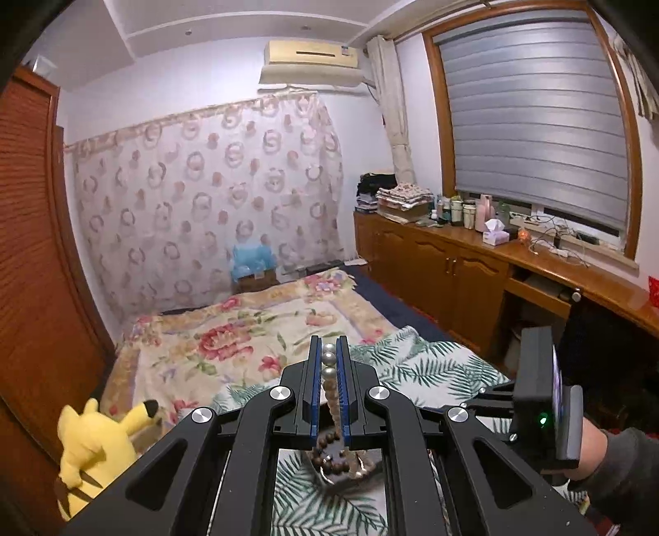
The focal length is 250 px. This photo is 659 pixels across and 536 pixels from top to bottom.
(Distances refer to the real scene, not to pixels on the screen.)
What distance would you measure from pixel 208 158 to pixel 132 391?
167.2 cm

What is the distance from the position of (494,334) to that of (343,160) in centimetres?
183.5

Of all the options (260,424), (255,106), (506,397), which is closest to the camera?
(260,424)

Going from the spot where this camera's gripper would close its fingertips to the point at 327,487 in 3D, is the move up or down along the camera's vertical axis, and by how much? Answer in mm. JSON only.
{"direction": "down", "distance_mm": 217}

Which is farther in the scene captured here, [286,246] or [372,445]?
[286,246]

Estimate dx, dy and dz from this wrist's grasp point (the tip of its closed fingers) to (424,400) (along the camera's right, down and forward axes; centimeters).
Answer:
(16.9, 17.9, 26.4)

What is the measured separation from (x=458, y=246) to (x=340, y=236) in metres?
1.202

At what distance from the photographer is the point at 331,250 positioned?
229.2 centimetres

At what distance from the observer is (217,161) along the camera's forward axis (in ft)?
5.485

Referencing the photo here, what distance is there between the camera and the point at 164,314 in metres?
1.235

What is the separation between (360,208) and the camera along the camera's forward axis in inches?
89.28

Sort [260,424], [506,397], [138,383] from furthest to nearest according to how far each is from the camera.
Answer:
[138,383], [506,397], [260,424]

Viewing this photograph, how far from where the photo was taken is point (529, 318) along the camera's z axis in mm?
1202

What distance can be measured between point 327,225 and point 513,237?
4.965ft

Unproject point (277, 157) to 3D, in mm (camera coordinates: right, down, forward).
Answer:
(-423, -997, 1855)

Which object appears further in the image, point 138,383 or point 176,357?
point 176,357

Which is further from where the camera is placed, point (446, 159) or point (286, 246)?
point (286, 246)

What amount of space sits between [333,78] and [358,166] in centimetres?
87.3

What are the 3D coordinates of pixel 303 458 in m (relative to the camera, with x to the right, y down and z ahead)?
(-0.039, 0.271, 0.317)

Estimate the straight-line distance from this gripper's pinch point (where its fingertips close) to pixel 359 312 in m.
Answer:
1.094

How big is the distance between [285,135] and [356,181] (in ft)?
2.548

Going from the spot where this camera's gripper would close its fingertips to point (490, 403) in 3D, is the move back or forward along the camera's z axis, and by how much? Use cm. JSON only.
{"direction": "forward", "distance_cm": 6.6}

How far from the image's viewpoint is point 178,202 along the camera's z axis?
1638 millimetres

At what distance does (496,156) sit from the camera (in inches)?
51.27

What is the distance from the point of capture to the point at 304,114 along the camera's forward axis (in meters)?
1.794

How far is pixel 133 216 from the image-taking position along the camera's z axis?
1.485m

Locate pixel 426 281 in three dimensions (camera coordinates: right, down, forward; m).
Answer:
(0.671, 0.004, 1.676)
